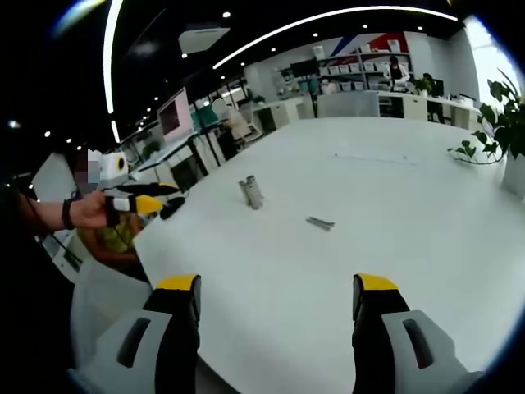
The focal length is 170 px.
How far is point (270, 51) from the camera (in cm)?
408.5
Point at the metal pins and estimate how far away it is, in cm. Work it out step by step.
Location: (252, 193)
Edge pixels: (245, 179), (259, 208)
Size in the image = √((259 - 245)² + (208 - 179)²) = 32 px
Actual size ≈ 7.3 cm
Distance from the camera = focal length · actual size / size in the image = 170 · 7.3 / 32 = 38.8 cm
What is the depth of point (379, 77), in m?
3.133
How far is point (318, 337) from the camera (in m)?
0.150
